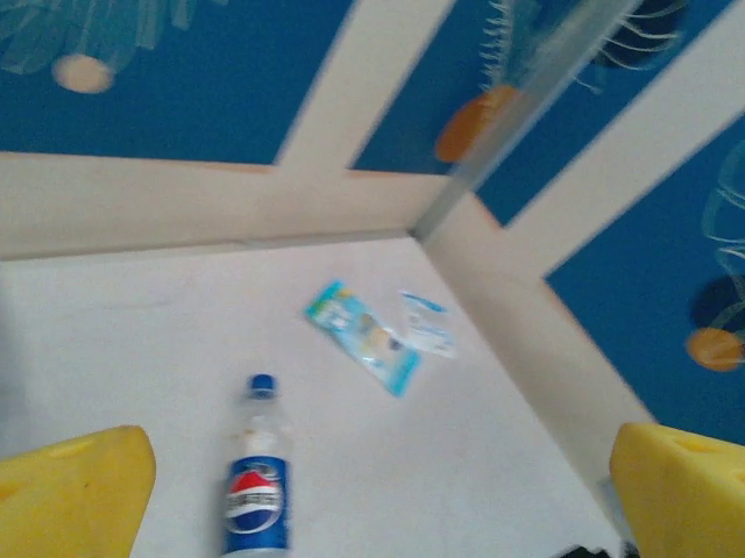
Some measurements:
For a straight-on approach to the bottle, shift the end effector 0.10 m to the left and 0.27 m down.
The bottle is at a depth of 0.39 m.
